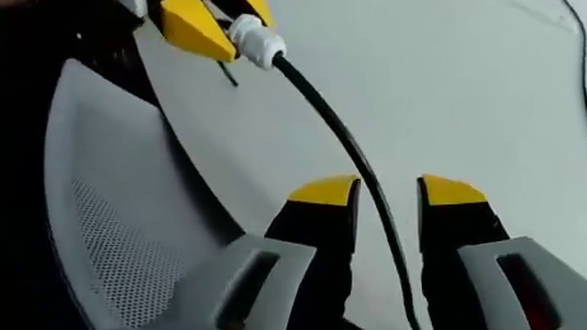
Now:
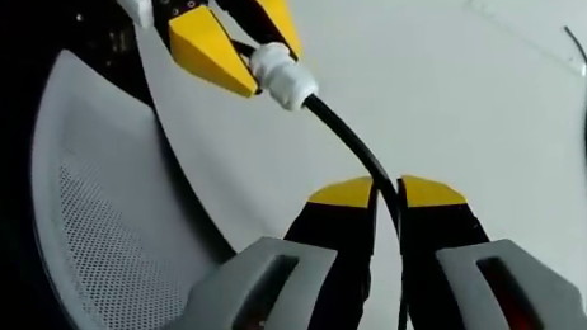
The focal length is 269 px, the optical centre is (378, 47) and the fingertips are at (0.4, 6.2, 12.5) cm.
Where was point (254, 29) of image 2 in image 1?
[232, 10]
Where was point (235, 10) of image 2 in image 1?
out of view
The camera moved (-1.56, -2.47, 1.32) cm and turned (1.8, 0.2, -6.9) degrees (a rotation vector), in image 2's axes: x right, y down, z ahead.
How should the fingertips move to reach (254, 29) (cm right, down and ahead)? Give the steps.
Match in image 1: (232, 10)
Lens distortion: too large to triangulate
Estimated depth ~ 13.2 cm
Right of the camera ~ -6.5 cm
Down from the camera ~ -0.9 cm
Offset = (right, down, depth) - fingertips = (-6.5, -0.9, 13.2) - (0.4, 6.2, 12.5) = (-6.9, -7.1, 0.7) cm
Is that point where the fingertips would close? no
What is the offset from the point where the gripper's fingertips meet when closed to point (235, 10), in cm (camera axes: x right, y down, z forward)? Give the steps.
Match in image 1: out of view, so can't triangulate
Estimated depth ~ 13.2 cm
Right of the camera ~ -7.8 cm
Down from the camera ~ -2.0 cm
Offset = (right, down, depth) - fingertips = (-7.8, -2.0, 13.2) - (0.4, 6.2, 12.5) = (-8.2, -8.2, 0.7) cm
Is that point where the fingertips would close? no
